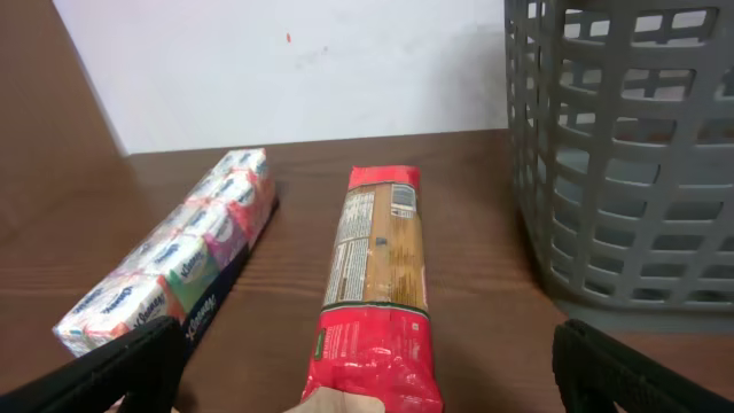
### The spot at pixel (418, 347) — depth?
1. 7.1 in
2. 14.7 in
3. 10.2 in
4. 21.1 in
3

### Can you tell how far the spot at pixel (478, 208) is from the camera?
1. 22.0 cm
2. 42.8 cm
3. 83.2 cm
2

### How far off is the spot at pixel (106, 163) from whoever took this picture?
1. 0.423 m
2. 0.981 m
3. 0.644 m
3

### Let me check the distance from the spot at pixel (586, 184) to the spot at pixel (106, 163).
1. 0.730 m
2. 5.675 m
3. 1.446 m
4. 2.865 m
1

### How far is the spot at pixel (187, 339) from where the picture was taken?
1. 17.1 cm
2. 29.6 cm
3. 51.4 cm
2

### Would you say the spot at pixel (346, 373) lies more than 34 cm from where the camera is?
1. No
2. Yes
1

